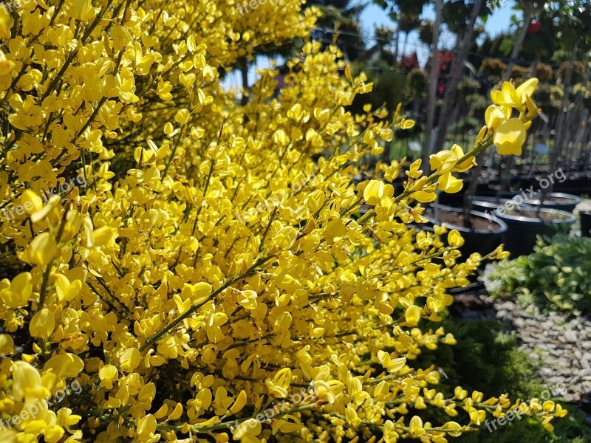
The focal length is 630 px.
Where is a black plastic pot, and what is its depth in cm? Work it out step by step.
Location: (531, 229)
Opposite edges: (506, 235), (574, 218)
Span in the image = √((574 − 506)² + (235 − 218)²) = 70 px
Actual span ≈ 36.2 cm
Depth = focal length × actual span / span in the image = 630 × 36.2 / 70 = 325.8 cm
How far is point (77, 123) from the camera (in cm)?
104.4
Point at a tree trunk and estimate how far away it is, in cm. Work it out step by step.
Location: (505, 79)
Opposite edges: (498, 197), (524, 9)
Span in the image = √((524 − 498)² + (197 − 9)²) = 190 px
Actual span ≈ 89.1 cm
Depth = focal length × actual span / span in the image = 630 × 89.1 / 190 = 295.4 cm
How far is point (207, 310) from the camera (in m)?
1.01
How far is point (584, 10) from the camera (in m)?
3.02
